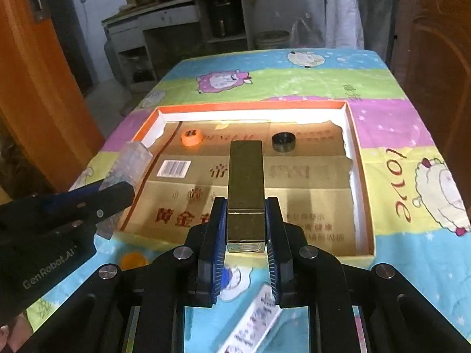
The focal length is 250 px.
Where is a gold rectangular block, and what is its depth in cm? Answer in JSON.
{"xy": [246, 182], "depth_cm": 12.8}
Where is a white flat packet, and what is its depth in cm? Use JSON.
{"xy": [250, 327], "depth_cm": 15.4}
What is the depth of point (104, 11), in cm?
207.6
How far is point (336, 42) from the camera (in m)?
1.389
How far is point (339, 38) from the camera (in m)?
1.353
